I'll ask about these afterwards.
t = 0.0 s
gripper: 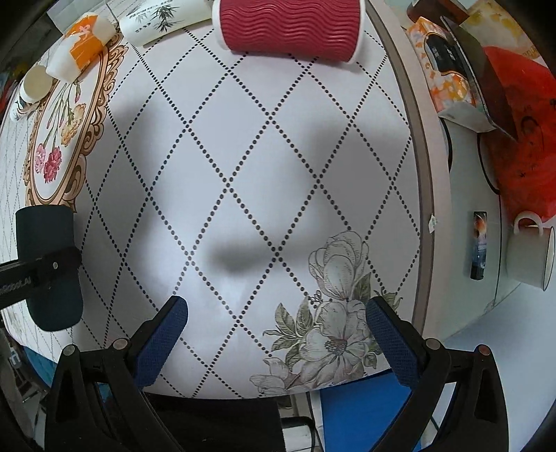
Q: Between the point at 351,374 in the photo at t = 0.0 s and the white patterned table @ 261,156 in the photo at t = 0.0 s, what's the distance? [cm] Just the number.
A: 24.3
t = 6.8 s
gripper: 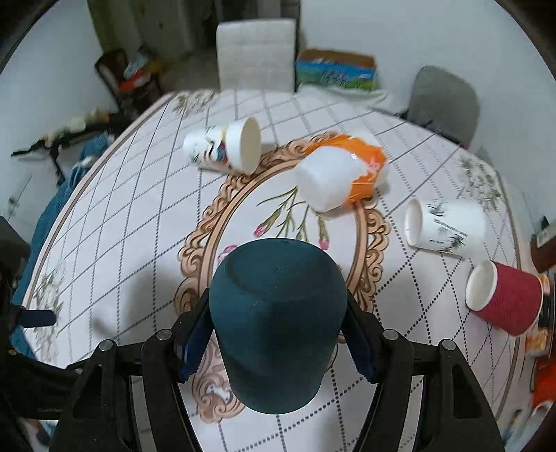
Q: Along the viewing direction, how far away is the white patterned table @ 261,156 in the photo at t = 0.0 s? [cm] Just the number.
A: 17.0
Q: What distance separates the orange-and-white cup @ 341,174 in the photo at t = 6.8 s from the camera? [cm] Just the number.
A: 20.8
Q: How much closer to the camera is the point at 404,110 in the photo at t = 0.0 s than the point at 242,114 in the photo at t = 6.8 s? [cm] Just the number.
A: 20.8
